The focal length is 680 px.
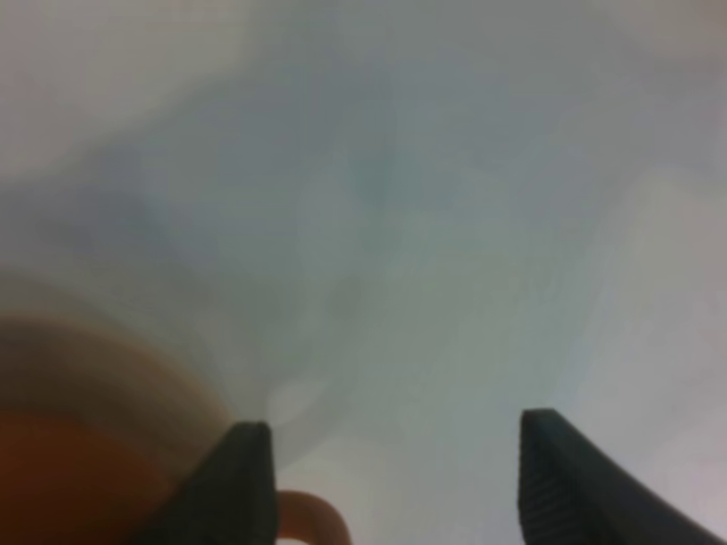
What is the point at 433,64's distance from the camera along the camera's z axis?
0.18 meters

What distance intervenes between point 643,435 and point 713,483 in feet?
0.11

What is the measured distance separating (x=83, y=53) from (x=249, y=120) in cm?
3.9

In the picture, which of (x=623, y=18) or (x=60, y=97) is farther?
(x=623, y=18)

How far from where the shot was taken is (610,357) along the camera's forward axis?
211mm

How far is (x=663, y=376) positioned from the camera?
0.22 meters

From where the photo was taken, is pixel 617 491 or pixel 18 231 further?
pixel 18 231

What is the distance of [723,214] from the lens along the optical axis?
0.22 metres

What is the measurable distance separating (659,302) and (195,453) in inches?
5.74

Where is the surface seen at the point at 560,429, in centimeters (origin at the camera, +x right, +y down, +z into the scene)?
(3.1, 2.4, 10.7)

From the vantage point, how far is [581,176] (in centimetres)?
20.2

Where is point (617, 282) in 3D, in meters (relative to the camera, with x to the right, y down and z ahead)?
(0.078, 0.002, 0.210)

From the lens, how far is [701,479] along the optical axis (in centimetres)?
22.4

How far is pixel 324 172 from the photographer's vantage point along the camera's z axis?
17.7 centimetres

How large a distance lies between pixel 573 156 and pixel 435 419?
86mm

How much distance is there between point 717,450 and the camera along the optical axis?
226 millimetres
